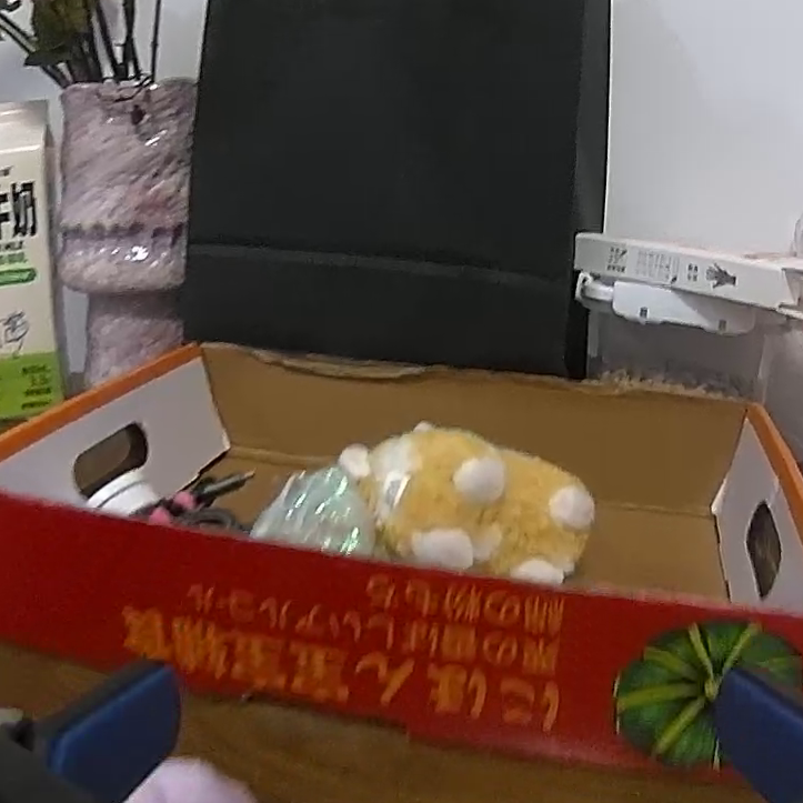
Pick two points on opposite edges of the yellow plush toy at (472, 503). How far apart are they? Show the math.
Physical span: about 9.9 cm
Edges: (352, 480), (591, 526)
Span in the image = sqrt((591 - 352)^2 + (526 - 480)^2) = 243 px
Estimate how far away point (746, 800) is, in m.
0.241
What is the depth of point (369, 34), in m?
0.423
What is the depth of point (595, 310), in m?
0.440
